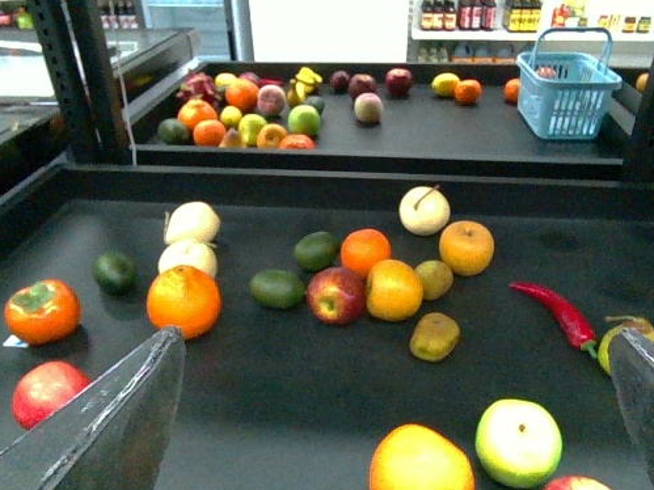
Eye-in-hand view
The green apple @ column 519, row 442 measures 8.5 centimeters across.
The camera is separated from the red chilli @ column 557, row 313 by 73.6 centimeters.
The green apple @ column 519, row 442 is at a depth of 50.3 centimeters.
